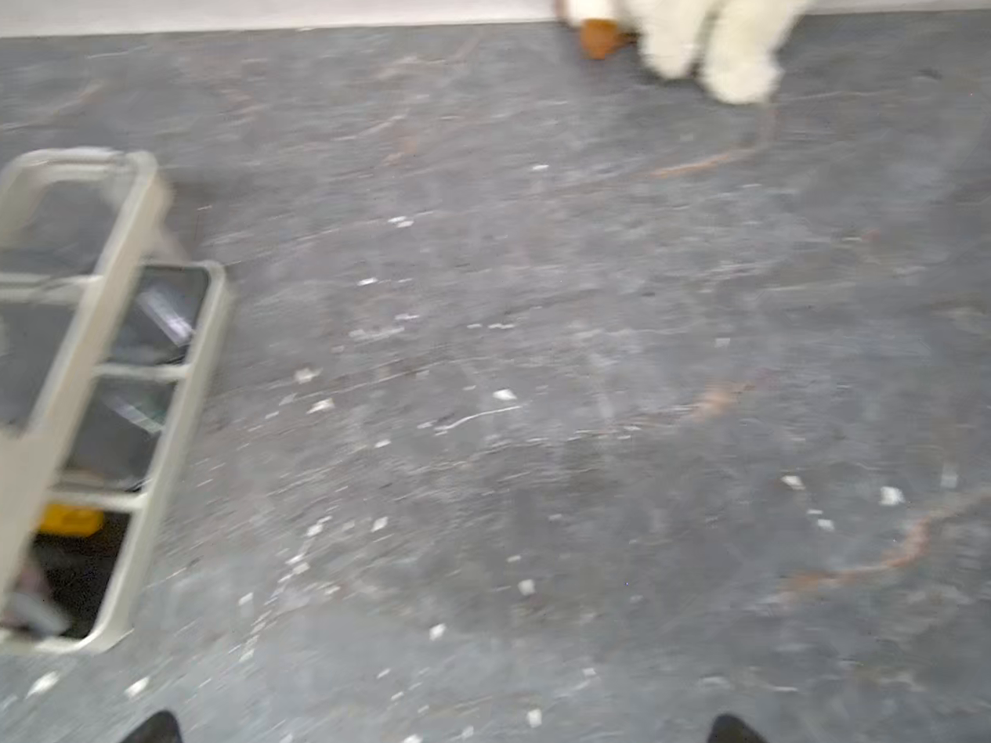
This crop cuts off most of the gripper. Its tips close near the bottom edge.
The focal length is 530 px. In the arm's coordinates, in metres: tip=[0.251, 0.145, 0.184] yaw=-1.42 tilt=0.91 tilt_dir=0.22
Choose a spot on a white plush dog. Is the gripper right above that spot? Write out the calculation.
White plush dog: at (727, 12)
Where the gripper would land: (488, 719)
Offset right in the picture ≈ 0.167 m
Offset up in the picture ≈ 0.385 m
Picture right, in the arm's axes = (cos(yaw), sin(yaw)) = (cos(-1.42), sin(-1.42)) = (0.150, -0.989)
Picture up, in the arm's axes = (-sin(yaw), cos(yaw)) = (0.989, 0.150)
Move = offset right × picture right + offset up × picture up = 0.167 × (0.150, -0.989) + 0.385 × (0.989, 0.150) = (0.406, -0.107) m
Target = tip + move = (0.251, 0.145) + (0.406, -0.107) = (0.657, 0.038) m
Length of the move = √(0.406² + (-0.107)²) = 0.420 m
Lined up (within 0.02 m)? 0.420 ≥ 0.02, so no
